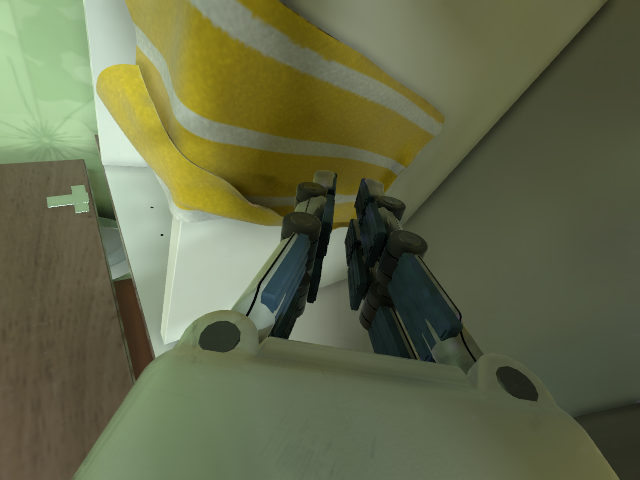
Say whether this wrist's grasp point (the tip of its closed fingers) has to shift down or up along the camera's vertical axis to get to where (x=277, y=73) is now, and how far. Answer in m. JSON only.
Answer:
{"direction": "up", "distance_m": 0.077}

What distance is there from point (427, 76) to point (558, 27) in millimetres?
172

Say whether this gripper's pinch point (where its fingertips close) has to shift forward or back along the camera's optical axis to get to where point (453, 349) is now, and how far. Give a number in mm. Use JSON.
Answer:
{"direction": "back", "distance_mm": 82}

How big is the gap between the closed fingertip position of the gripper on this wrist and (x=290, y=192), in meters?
0.079

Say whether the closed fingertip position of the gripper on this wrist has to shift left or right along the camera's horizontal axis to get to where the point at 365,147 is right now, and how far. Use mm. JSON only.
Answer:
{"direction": "right", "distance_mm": 27}

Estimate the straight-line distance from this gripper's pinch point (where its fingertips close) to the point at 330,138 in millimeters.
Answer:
79

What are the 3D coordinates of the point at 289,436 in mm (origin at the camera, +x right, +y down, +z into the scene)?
(-4, 29, 37)

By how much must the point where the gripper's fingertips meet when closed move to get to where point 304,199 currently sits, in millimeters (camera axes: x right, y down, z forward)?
(-20, -10, -28)

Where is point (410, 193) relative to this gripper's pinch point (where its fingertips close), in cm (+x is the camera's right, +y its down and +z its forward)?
(11.6, -5.7, 21.4)

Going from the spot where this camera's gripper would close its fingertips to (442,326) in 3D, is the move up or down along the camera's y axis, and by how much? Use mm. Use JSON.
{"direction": "down", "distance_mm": 32}

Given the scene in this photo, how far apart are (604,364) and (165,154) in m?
0.484

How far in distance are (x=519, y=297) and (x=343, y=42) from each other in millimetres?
380

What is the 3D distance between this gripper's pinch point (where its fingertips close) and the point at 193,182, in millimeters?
91

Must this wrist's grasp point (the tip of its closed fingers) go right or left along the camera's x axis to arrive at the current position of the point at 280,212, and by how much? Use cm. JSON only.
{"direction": "left", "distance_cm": 4.7}

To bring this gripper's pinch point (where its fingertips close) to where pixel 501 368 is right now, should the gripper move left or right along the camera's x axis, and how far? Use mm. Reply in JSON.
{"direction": "right", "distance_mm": 27}

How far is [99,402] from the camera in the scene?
0.828ft

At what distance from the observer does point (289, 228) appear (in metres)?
0.090

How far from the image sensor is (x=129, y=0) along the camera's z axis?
5.23 inches

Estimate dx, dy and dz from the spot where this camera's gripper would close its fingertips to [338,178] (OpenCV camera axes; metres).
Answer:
(0.005, -0.048, 0.086)

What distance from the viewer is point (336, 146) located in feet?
0.655
